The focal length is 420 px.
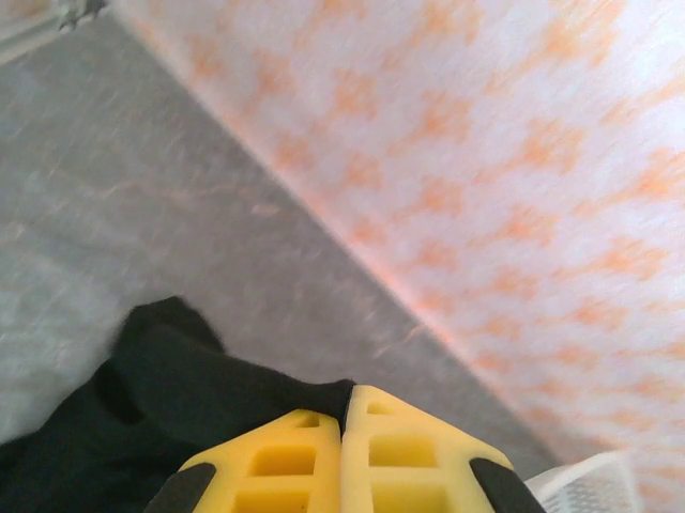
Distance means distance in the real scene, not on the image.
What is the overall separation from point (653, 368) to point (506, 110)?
362 mm

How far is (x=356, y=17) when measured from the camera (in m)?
0.362

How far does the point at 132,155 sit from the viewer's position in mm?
443

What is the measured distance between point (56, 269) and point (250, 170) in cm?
23.7

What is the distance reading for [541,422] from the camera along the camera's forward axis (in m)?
0.689

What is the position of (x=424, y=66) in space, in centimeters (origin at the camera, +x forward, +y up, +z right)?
(36.4, 16.6, 7.6)

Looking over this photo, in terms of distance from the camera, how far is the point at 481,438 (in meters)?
0.631

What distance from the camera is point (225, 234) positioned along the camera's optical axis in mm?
480

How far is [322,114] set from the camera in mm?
455

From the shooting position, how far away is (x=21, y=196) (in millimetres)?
379

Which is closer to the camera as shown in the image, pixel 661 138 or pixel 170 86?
pixel 661 138

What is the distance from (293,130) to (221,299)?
21.1 centimetres

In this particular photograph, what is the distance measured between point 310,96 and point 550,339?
1.369 feet

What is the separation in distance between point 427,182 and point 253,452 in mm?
415

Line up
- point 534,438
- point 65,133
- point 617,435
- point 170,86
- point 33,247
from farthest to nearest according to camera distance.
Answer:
point 534,438, point 617,435, point 170,86, point 65,133, point 33,247

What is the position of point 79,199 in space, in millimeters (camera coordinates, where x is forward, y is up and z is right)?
(404, 56, -249)

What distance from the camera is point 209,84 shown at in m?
0.500

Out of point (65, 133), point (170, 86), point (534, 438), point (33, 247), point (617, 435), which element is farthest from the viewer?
point (534, 438)

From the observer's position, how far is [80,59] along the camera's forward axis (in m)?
0.438

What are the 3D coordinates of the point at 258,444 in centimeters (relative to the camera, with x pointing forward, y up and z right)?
(7.0, -3.1, -1.3)

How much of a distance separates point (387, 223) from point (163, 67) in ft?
1.062

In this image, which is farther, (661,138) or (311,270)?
(311,270)

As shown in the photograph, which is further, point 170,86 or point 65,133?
point 170,86
